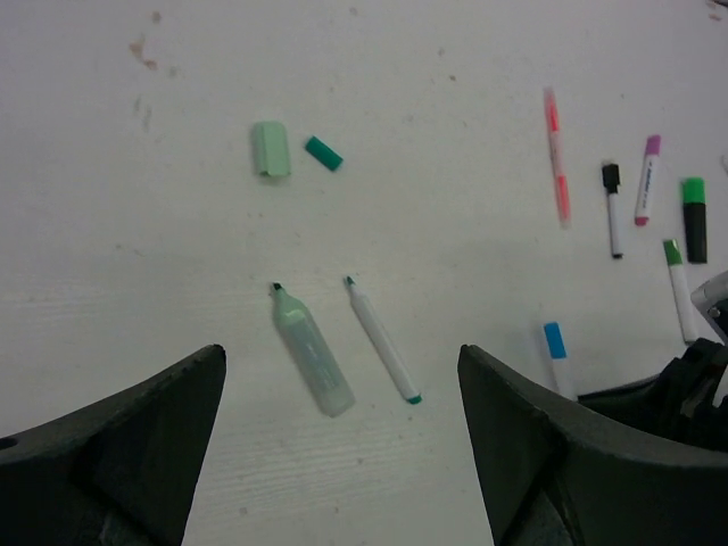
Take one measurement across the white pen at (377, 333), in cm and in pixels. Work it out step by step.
True span ≈ 11.1 cm
Edges: (346, 277), (415, 402)
Span in the image = √((415 - 346)² + (402 - 277)²) = 143 px
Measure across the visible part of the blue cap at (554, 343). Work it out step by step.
True span ≈ 3.4 cm
Edges: (550, 324), (559, 359)
Span in the image = √((559 - 550)² + (359 - 324)²) = 36 px
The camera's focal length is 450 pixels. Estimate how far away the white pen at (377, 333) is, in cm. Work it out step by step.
Depth = focal length × true span / span in the image = 450 × 11.1 / 143 = 34.9 cm
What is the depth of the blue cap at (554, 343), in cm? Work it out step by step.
Depth = focal length × true span / span in the image = 450 × 3.4 / 36 = 42.5 cm
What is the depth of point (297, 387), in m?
0.316
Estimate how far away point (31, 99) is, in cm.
27.7
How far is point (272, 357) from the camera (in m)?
0.313
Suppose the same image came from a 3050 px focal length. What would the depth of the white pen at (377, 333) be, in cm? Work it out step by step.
Depth = focal length × true span / span in the image = 3050 × 11.1 / 143 = 236.7 cm
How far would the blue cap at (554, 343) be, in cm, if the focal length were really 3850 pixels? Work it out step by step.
Depth = focal length × true span / span in the image = 3850 × 3.4 / 36 = 363.6 cm
